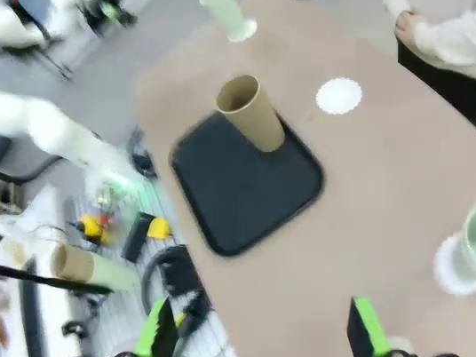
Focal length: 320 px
How wide does the hand have to open to take the tan cup located at <249, 110>? -> Approximately 3.0 inches
what depth is the tray located at <246, 181> at -> Approximately 25.4 inches
I need to know which is nearer the camera, the bare coaster located at <338, 94> or the tan cup located at <249, 110>. -> The tan cup
